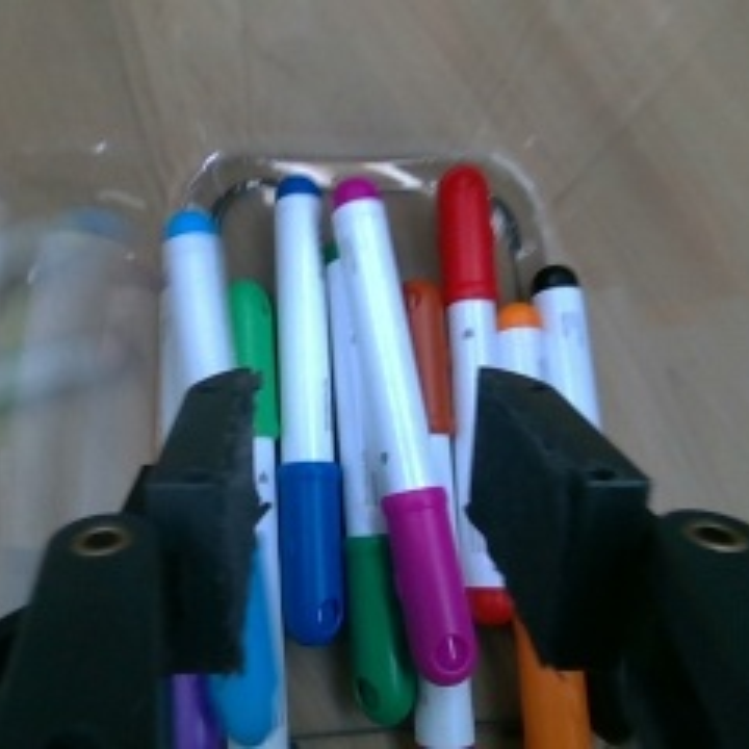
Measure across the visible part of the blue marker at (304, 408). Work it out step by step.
Actual span: about 13.3 cm
Endpoints: (294, 176), (315, 643)
Span in pixels = sqrt((315 - 294)^2 + (643 - 176)^2) = 467 px
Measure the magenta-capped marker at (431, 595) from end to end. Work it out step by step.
Actual span: about 4.7 cm
Endpoints: (410, 490), (451, 686)
Span in pixels = sqrt((451 - 410)^2 + (686 - 490)^2) = 200 px
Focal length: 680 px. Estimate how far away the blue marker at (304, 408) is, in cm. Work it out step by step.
Distance from the camera = focal length * actual span / span in pixels = 680 * 13.3 / 467 = 19.4 cm
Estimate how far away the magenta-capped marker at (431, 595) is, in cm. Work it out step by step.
Distance from the camera = focal length * actual span / span in pixels = 680 * 4.7 / 200 = 16.0 cm
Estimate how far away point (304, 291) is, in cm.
19.2
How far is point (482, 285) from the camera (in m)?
0.200
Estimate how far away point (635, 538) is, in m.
0.070
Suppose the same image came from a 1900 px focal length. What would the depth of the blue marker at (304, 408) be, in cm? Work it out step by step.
Distance from the camera = focal length * actual span / span in pixels = 1900 * 13.3 / 467 = 54.1 cm
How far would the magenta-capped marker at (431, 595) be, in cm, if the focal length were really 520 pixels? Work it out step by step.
Distance from the camera = focal length * actual span / span in pixels = 520 * 4.7 / 200 = 12.2 cm
